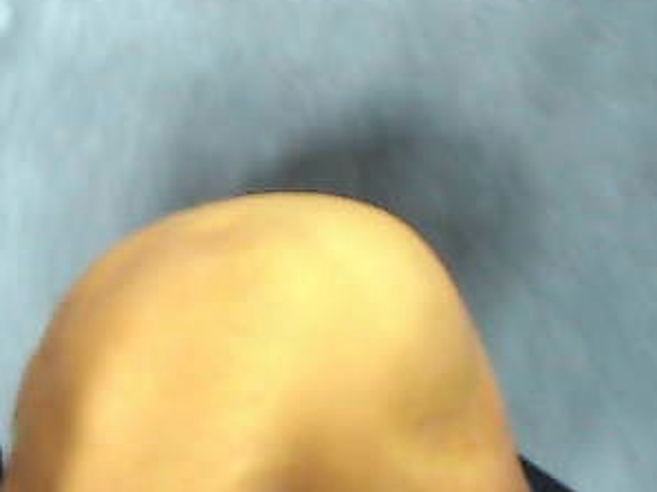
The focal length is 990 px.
Please report the distance between the lens and the surface at [316, 343].

8.9 cm

is the surface at [173, 307] further away than 6 cm from cam
Write 1 for yes and 0 for no.

1

If I'm looking through this camera, how far away is the surface at [450, 25]?

15.5 cm

Measured from the camera, is the surface at [439, 464] farther than the surface at [113, 87]? Write 1 for yes and 0 for no.

0

From where this photo was taken, how far away is the surface at [479, 409]?

9.8 cm

